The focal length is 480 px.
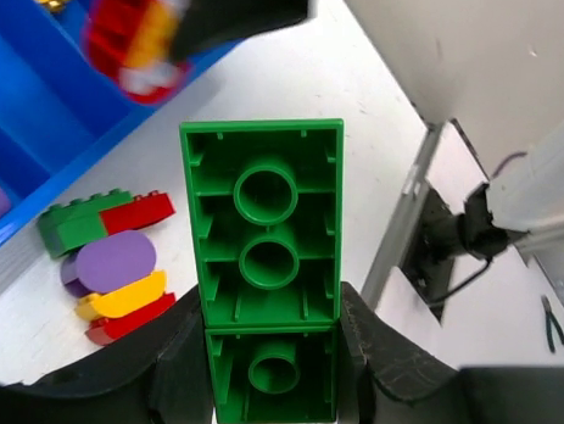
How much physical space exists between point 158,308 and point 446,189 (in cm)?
60.4

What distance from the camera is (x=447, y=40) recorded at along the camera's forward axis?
32.89 inches

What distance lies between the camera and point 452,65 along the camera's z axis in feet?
2.815

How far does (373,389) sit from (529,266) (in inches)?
42.40

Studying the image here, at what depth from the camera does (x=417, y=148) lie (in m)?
0.803

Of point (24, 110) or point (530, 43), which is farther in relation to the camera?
point (530, 43)

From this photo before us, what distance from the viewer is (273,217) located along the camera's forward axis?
110mm

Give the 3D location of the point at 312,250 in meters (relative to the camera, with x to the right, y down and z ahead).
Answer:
(0.007, 0.009, 0.117)

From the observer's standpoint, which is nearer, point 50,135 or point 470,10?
point 50,135

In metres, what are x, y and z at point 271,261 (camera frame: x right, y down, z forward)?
(-0.003, 0.013, 0.122)

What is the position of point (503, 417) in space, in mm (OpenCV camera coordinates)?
(16, 15, 34)

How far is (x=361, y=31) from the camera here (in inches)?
30.76

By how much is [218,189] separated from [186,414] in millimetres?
50

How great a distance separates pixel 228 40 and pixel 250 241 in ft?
0.553

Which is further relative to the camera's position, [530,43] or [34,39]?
[530,43]

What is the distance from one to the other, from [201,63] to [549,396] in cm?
40.4

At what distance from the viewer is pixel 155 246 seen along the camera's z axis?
0.413 m

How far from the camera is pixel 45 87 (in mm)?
384

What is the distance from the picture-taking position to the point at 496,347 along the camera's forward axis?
0.793 m

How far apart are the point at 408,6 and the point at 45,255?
725mm

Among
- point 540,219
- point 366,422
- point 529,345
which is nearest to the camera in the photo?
point 366,422

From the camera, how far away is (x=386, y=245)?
25.73 inches

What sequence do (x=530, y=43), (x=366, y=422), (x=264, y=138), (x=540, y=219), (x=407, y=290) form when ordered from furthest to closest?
(x=530, y=43) → (x=407, y=290) → (x=540, y=219) → (x=264, y=138) → (x=366, y=422)
